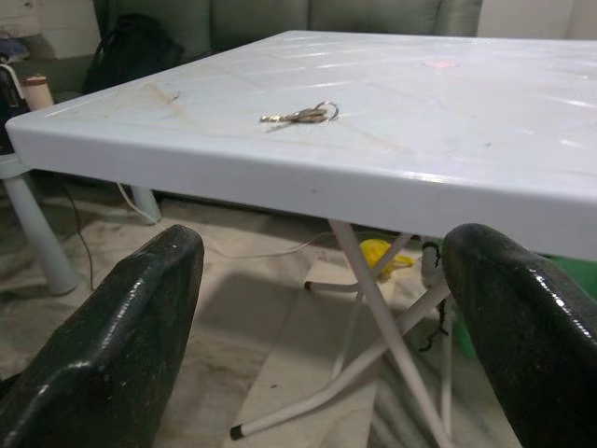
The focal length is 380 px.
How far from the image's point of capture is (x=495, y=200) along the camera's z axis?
229 mm

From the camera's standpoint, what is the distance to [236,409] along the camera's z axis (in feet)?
2.845

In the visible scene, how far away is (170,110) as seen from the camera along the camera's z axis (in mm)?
376

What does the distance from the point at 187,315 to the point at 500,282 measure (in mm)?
67

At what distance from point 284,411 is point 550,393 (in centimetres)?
82.7

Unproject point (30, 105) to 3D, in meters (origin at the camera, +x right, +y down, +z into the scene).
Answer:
(-0.850, -0.360, 1.213)

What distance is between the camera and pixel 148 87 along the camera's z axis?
463mm

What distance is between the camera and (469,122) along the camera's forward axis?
12.57 inches

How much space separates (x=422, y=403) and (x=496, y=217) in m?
0.507

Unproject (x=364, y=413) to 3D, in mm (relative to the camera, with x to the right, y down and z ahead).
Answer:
(151, 437, 848)

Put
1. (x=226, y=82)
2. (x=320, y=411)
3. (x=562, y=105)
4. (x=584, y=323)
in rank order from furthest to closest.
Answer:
(x=320, y=411) → (x=226, y=82) → (x=562, y=105) → (x=584, y=323)

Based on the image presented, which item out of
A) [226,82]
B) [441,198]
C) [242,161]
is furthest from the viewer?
[226,82]

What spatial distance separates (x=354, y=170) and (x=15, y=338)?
1210 mm

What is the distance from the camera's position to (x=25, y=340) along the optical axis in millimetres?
1055

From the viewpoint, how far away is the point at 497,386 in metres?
0.077

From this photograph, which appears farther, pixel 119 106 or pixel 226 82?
pixel 226 82

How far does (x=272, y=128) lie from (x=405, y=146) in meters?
0.113

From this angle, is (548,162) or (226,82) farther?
(226,82)

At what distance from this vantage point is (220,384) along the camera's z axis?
36.20 inches

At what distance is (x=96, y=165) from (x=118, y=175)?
2.3 cm

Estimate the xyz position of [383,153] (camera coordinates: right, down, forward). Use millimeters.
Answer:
(62, -46, 269)

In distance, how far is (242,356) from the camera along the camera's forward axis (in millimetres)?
986
